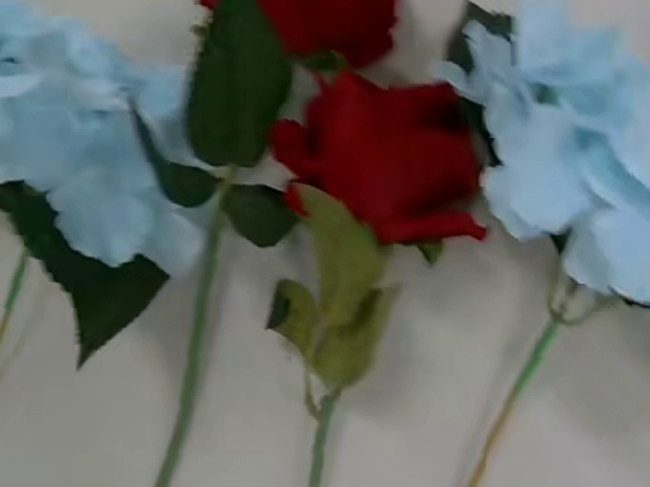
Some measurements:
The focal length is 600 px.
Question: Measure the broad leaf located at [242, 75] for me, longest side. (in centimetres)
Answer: 5.5 centimetres

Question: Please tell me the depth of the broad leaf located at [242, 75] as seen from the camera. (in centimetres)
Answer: 19.9 centimetres

